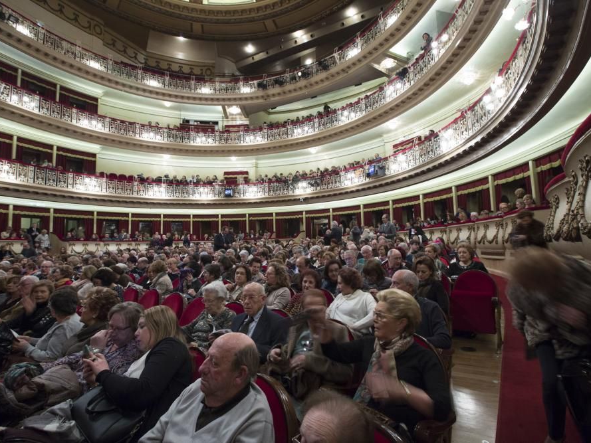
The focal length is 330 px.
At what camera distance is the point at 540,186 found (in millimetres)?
9187

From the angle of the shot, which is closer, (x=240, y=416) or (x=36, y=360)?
(x=240, y=416)

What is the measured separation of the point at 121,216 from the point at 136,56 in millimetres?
9894

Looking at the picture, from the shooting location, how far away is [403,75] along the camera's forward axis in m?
12.9

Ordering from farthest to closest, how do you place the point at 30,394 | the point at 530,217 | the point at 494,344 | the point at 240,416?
1. the point at 494,344
2. the point at 530,217
3. the point at 30,394
4. the point at 240,416

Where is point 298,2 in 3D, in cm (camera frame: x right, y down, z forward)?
(18, -1261, 1901)

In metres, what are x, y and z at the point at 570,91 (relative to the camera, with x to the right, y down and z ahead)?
(5.48, -2.60, 6.65)

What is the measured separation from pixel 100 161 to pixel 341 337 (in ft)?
62.7

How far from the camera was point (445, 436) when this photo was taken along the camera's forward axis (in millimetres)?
1668

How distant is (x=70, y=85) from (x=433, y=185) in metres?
17.6

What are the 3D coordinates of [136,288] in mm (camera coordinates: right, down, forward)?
(-2265, 957, 4681)

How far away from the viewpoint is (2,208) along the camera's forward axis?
13224mm

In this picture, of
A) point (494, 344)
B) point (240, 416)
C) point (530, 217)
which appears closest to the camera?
point (240, 416)

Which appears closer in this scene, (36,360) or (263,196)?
(36,360)

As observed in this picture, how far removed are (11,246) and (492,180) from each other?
1667 centimetres

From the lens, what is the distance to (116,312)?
7.07 feet

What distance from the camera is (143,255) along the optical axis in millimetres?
9715

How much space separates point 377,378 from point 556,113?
8.72 meters

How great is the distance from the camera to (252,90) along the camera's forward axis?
19.4 metres

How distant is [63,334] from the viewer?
2633 millimetres

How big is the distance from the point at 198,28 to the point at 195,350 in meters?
23.8

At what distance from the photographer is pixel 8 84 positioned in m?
12.4

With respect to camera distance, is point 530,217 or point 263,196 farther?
point 263,196
